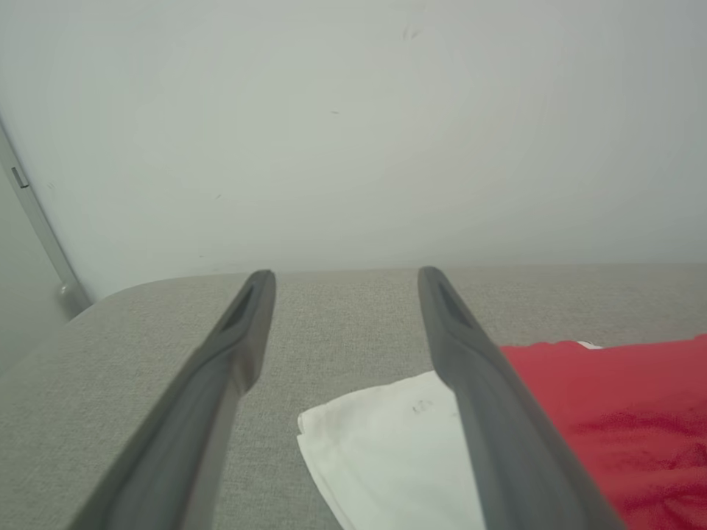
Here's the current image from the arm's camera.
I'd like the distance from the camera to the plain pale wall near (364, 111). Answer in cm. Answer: 49.9 cm
